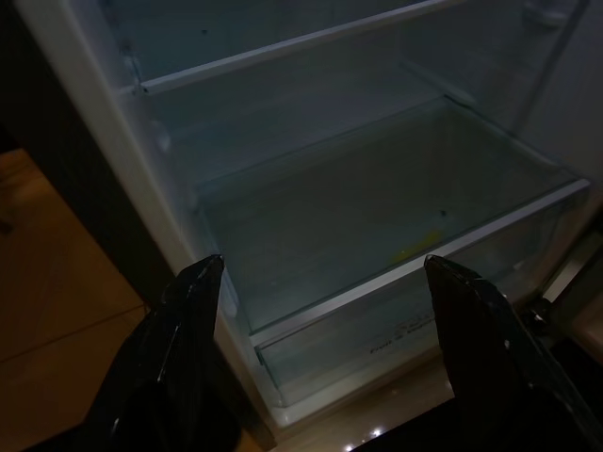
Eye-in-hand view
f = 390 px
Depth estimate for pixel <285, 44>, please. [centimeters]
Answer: 28.1 cm
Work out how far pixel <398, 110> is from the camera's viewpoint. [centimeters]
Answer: 56.1 cm
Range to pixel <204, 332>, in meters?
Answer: 0.091 m
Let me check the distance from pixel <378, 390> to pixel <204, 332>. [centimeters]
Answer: 56.1 cm
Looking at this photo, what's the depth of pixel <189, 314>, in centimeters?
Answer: 8.0 cm
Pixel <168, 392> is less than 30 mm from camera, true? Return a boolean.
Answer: false
